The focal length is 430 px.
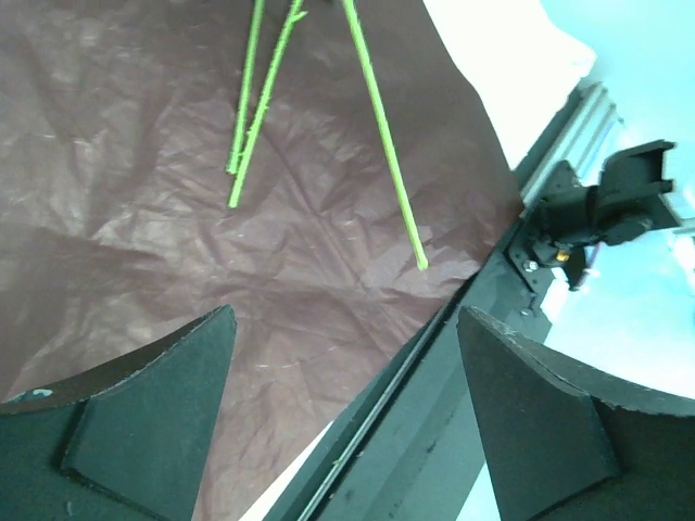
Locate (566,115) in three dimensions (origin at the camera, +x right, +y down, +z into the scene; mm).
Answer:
(319, -224, 624)

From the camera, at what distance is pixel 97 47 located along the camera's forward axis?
0.930 ft

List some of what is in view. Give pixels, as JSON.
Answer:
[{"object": "black base rail", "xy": [456, 359]}]

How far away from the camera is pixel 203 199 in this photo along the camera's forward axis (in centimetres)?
31.0

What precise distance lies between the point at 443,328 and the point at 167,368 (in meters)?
0.36

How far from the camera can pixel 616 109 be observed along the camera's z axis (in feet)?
2.23

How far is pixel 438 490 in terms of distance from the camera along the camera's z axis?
38.9cm

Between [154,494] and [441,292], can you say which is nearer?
[154,494]

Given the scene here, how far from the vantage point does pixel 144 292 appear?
28.0 centimetres

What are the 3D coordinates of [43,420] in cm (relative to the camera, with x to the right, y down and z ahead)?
(-4.2, 2.1, 5.8)

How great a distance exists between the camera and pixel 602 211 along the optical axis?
0.44 m

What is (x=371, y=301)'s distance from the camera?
374 millimetres

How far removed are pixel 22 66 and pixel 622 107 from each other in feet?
2.52

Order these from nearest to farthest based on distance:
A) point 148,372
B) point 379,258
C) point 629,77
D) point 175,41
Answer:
point 148,372
point 175,41
point 379,258
point 629,77

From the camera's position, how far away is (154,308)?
0.927ft

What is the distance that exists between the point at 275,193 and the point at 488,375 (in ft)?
0.85

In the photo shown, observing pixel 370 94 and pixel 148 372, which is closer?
pixel 148 372

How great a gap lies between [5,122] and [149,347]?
0.24 meters
